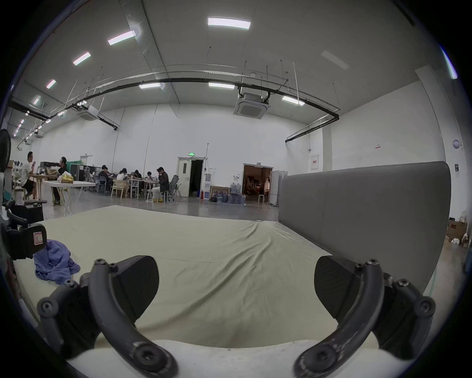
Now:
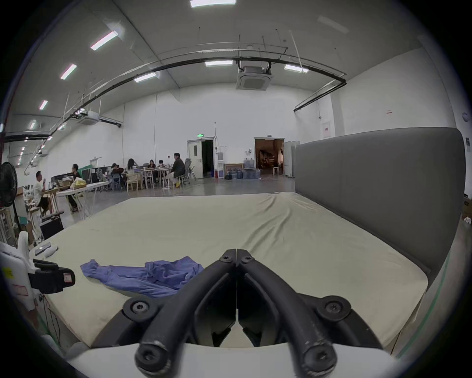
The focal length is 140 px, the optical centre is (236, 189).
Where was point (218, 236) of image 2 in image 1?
[196, 258]
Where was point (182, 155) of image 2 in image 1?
[168, 171]
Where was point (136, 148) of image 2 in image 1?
[127, 154]
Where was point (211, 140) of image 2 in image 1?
[201, 160]
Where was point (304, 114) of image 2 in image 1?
[295, 146]
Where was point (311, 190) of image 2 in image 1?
[293, 220]
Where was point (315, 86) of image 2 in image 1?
[309, 120]
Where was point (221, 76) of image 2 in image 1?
[221, 99]
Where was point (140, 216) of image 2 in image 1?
[121, 225]
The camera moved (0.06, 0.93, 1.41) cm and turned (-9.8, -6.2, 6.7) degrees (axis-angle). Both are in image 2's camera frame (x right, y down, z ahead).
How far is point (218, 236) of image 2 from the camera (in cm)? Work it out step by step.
Same point in image 1: (196, 258)
Lens distortion: too large to triangulate
Estimated depth ≈ 63.5 cm
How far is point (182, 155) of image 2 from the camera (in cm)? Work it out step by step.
Same point in image 1: (168, 171)
Lens distortion: small
With the camera's turn undone = (168, 171) rotated by (9.8, 6.2, -6.7) degrees = (181, 155)
Parallax in x = 181 - 182 = -1 px, too small to triangulate
Estimated depth ≈ 684.4 cm
